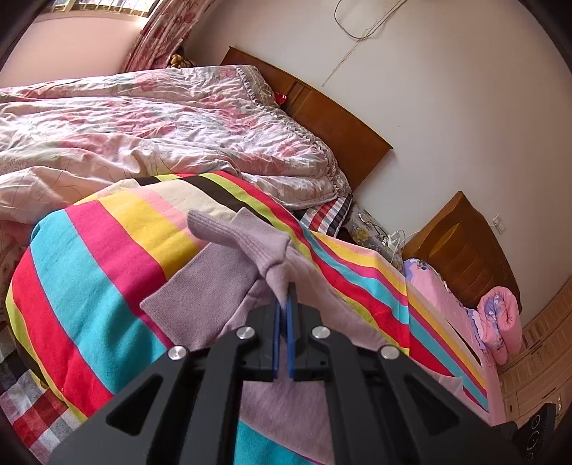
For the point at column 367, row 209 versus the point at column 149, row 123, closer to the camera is the point at column 149, row 123.
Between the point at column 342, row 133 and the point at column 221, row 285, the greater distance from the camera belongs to the point at column 342, row 133.
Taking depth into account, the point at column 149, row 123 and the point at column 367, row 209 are 1.507 m apart.
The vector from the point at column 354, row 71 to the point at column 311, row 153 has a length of 0.797 m.
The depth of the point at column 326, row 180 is 1.263 m.
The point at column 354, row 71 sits 1.189 m from the camera.
